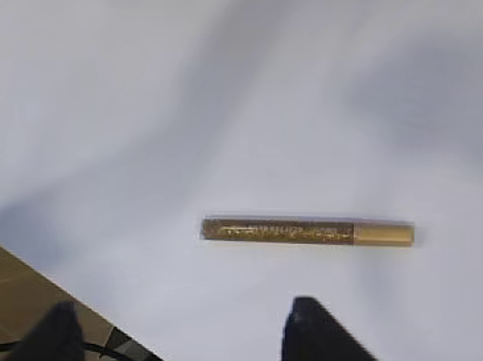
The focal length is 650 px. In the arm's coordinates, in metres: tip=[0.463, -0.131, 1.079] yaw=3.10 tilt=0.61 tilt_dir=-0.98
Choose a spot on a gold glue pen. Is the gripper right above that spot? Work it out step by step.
Gold glue pen: pixel (308, 231)
Where the gripper would land: (350, 245)
Error right in the picture ≈ -0.025 m
Error up in the picture ≈ 0.009 m
Picture right, in the arm's axes = (cos(yaw), sin(yaw)) = (cos(3.10), sin(3.10)) = (-0.999, 0.042)
Picture up, in the arm's axes = (-sin(yaw), cos(yaw)) = (-0.042, -0.999)
Move = error right × picture right + error up × picture up = -0.025 × (-0.999, 0.042) + 0.009 × (-0.042, -0.999) = (0.025, -0.010) m
Target = tip + move = (0.463, -0.131) + (0.025, -0.010) = (0.488, -0.141) m
Length of the move = √(0.025² + (-0.010)²) = 0.027 m
Lined up (within 0.02 m)? 0.027 ≥ 0.02, so no
